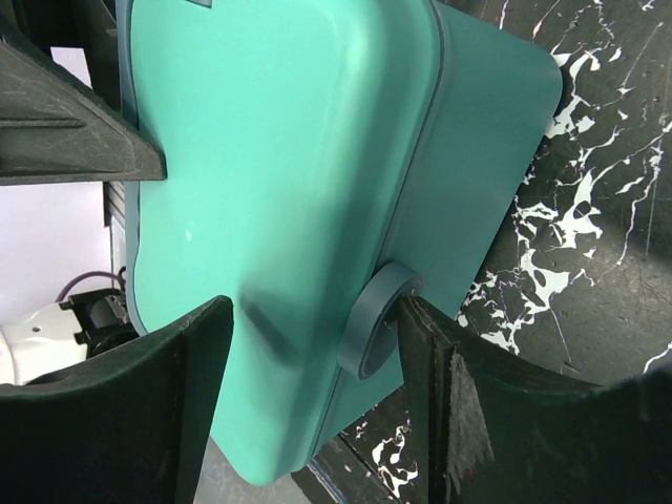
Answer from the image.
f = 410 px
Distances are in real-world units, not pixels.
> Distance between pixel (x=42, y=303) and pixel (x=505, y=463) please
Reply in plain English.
distance from pixel (x=42, y=303) to pixel (x=505, y=463) is roughly 872 mm
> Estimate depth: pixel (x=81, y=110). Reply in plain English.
The estimated depth of pixel (x=81, y=110) from the camera is 162 mm.
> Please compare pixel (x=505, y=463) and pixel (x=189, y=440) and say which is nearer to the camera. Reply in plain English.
Comparing pixel (x=505, y=463) and pixel (x=189, y=440), the smaller distance from the camera belongs to pixel (x=505, y=463).
